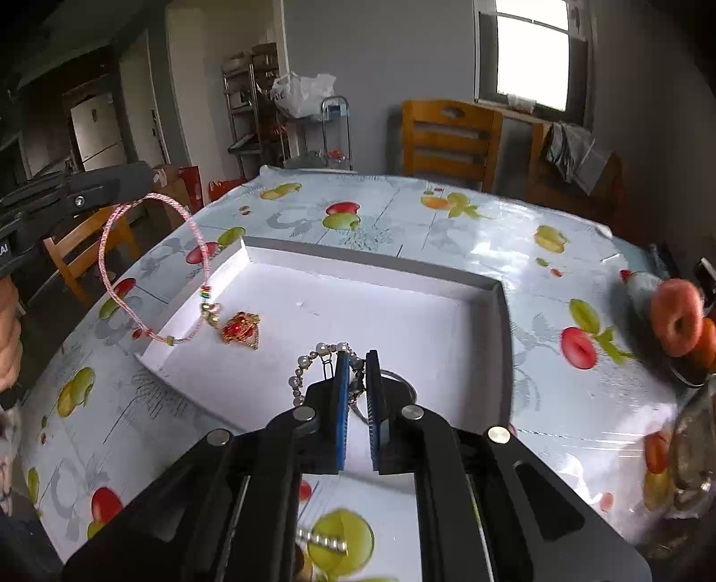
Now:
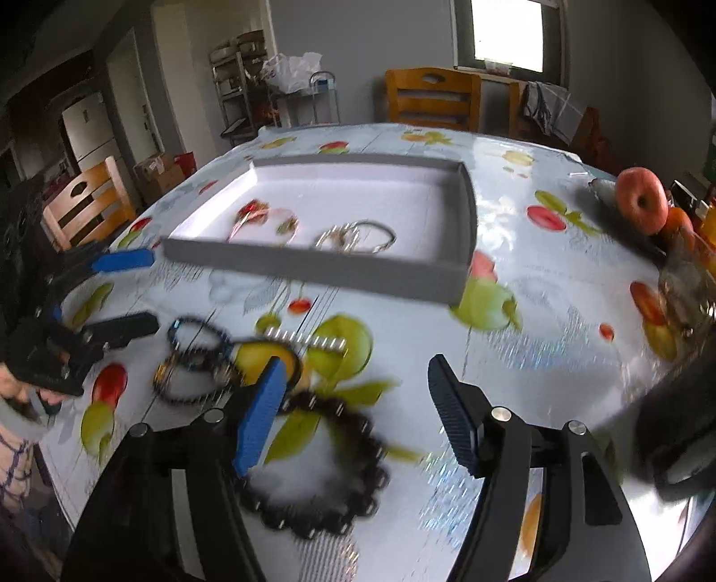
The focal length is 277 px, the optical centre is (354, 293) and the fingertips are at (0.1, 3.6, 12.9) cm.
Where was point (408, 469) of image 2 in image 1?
out of view
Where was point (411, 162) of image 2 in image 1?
[438, 273]
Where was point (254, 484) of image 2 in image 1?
out of view
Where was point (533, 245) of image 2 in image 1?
[563, 395]
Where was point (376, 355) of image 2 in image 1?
[376, 555]
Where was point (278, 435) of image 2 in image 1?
out of view
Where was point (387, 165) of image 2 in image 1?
[408, 272]
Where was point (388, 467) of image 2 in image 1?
out of view
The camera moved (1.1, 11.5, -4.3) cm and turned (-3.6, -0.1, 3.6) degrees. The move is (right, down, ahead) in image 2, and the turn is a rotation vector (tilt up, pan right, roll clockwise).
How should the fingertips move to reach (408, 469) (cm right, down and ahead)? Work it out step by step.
Match in image 1: out of view, so can't triangulate
Depth by eye ≈ 11.6 cm
Right of the camera ≈ 2.7 cm
Down from the camera ≈ 8.8 cm
Offset = (right, down, depth) - fingertips = (2.7, 8.8, 11.6) - (0.1, 3.6, 12.9) = (2.6, 5.2, -1.3) cm
Is that point where the fingertips would close? no
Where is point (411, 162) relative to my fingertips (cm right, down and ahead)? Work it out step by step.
Match in image 1: (438, 273)
Lens distortion: too large to triangulate
Depth by eye ≈ 29.5 cm
Right of the camera ≈ 6.7 cm
Down from the camera ≈ -15.5 cm
Offset = (right, down, depth) - fingertips = (6.7, -15.5, 29.5) - (0.1, 3.6, 12.9) = (6.6, -19.1, 16.6) cm
Is that point where the fingertips would close? no
